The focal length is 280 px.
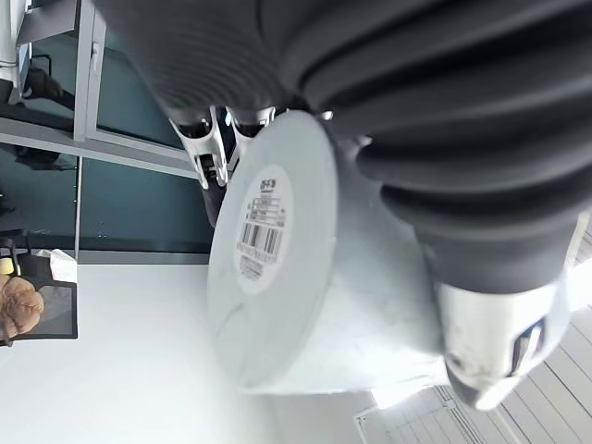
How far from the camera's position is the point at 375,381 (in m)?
0.089

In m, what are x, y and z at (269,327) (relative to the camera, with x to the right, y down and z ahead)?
(-0.010, 0.029, 0.082)

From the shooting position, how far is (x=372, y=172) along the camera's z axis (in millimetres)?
65

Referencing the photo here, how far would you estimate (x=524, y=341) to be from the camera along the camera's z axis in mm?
70

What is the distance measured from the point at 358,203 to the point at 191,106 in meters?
0.066

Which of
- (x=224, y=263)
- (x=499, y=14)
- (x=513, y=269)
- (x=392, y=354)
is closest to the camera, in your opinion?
(x=499, y=14)

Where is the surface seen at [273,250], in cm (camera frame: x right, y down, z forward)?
(-1.0, 0.7, 8.6)

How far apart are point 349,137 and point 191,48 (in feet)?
0.148

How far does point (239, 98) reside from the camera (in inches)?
3.41

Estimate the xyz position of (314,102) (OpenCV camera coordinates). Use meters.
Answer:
(0.002, -0.028, 0.063)

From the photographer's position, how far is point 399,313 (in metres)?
0.079

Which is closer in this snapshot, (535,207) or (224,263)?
(535,207)

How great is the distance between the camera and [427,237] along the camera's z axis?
0.069 metres

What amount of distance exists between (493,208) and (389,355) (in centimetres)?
5.0

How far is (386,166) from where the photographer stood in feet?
0.200

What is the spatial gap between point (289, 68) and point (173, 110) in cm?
5.8

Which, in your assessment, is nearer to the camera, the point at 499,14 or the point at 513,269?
the point at 499,14

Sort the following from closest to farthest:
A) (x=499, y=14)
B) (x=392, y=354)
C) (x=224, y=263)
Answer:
(x=499, y=14)
(x=392, y=354)
(x=224, y=263)

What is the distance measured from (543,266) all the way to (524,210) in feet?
0.055

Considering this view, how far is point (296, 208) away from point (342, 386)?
0.183 feet

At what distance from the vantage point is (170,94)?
89mm

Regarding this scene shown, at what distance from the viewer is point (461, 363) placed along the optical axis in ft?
0.266

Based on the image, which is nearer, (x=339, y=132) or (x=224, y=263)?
(x=339, y=132)
